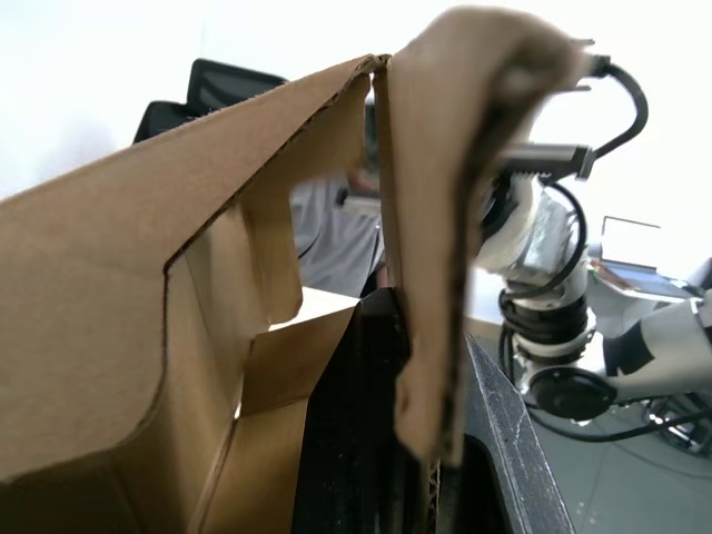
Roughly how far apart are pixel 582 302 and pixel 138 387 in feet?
1.027

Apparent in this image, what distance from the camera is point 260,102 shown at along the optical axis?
6.2 centimetres

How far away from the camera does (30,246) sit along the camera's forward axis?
0.225 feet

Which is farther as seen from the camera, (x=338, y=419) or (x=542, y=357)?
(x=542, y=357)

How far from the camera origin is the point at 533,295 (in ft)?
0.973

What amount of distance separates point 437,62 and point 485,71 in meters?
0.011

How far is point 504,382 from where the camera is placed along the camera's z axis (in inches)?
2.86

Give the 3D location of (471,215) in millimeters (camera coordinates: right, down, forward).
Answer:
(16, -7, 63)

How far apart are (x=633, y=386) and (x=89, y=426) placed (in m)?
0.369

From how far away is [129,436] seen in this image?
0.061 m

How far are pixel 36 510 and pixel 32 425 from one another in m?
0.015

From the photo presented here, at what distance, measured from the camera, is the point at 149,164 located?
64 millimetres

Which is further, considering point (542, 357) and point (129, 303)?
point (542, 357)

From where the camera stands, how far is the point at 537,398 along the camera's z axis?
34.5 centimetres

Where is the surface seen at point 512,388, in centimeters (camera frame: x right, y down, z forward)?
(2.5, 2.0, 7.2)

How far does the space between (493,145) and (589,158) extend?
0.142 meters

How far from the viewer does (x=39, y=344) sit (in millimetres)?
64

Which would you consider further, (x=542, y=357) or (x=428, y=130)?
(x=542, y=357)

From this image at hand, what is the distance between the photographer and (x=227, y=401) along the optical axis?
0.397ft

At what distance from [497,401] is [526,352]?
29.6 centimetres

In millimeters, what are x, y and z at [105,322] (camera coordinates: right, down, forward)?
(-37, 8, 64)
